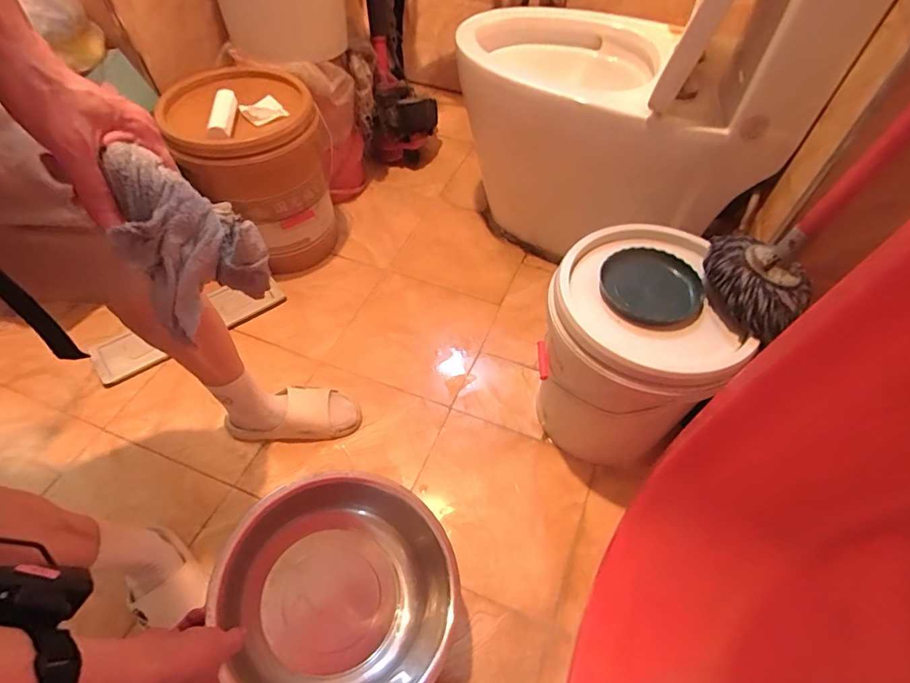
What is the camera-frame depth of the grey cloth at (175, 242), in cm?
33.1
